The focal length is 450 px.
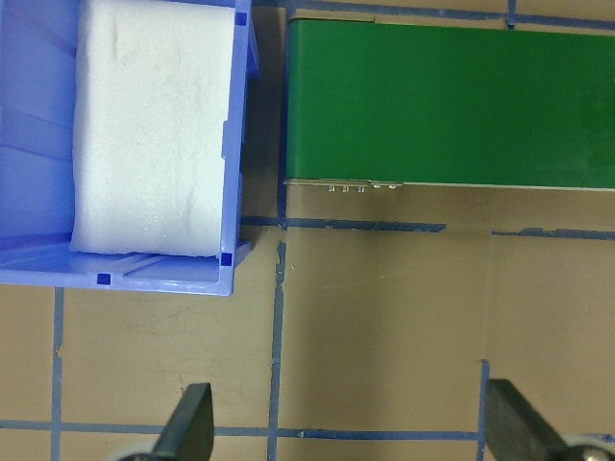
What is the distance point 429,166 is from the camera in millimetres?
421

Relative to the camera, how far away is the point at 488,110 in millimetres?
423

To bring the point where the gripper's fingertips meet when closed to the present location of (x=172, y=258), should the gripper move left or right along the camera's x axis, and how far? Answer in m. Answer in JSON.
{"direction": "left", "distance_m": 0.152}

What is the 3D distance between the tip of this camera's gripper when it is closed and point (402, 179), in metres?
0.291

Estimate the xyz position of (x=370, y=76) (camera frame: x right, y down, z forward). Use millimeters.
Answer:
(56, -146, 417)

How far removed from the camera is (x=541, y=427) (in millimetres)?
113

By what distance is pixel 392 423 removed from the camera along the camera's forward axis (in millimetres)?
507

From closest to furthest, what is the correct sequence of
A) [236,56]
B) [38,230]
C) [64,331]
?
[236,56] < [38,230] < [64,331]

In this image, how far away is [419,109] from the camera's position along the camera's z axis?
1.378 feet

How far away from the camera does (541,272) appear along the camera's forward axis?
507mm

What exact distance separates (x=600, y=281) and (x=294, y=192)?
36.5 centimetres

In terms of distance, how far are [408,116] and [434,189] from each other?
0.109 metres

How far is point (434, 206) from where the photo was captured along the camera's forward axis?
49.8cm

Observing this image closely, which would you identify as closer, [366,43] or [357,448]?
[366,43]

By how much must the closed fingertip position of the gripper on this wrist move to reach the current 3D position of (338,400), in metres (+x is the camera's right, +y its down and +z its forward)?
(0.020, 0.132, 0.342)

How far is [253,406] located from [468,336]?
0.838ft

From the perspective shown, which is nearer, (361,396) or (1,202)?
(1,202)

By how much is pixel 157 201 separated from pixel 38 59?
159 millimetres

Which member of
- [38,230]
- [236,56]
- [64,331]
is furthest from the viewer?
[64,331]

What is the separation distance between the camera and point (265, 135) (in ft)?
1.595

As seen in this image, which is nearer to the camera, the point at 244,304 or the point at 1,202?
the point at 1,202

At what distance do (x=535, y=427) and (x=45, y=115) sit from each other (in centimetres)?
44.6

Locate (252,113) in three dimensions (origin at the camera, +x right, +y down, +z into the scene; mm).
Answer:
(-63, -129, 484)

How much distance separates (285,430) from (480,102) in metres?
0.403

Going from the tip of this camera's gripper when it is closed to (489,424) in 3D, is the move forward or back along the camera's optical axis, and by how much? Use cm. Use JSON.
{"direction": "back", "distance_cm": 2.0}

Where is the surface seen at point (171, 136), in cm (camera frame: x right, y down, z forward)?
(-14.0, -9.6, 44.9)

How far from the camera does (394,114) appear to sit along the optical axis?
1.375 feet
